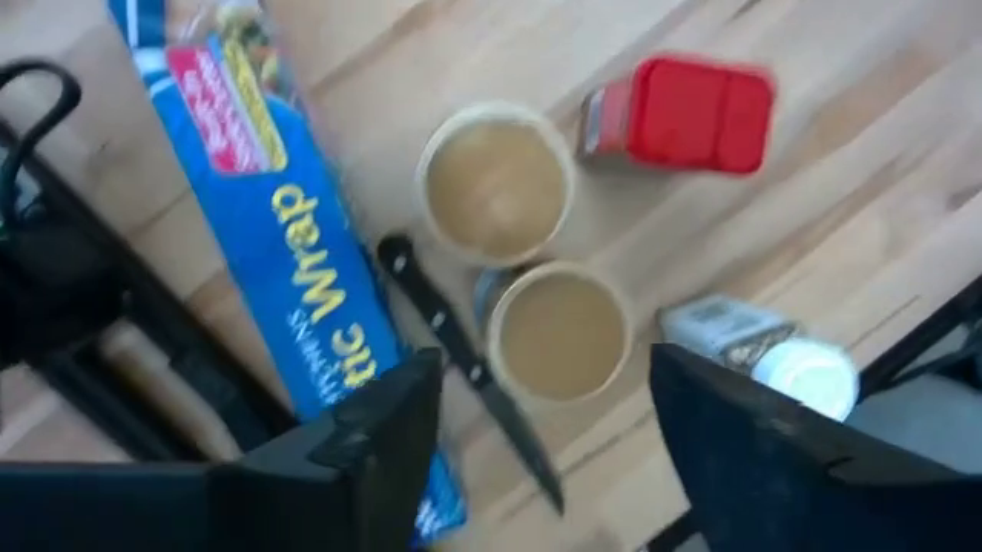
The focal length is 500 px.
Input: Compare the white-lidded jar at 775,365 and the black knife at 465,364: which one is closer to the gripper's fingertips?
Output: white-lidded jar
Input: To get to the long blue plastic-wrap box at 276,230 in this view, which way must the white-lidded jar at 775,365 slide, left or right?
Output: left
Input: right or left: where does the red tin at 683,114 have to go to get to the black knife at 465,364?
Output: left
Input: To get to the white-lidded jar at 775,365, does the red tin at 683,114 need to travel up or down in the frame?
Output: down
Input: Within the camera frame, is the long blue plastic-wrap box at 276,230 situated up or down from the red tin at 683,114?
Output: down
